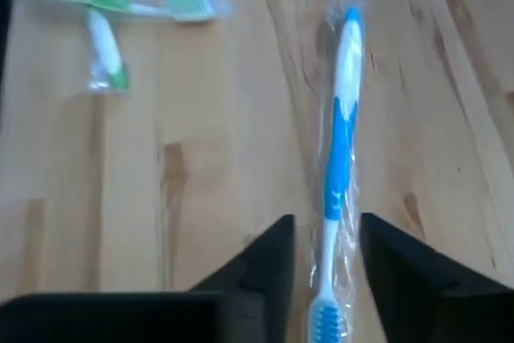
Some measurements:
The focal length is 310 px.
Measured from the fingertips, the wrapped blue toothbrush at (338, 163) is 4.6 centimeters away.
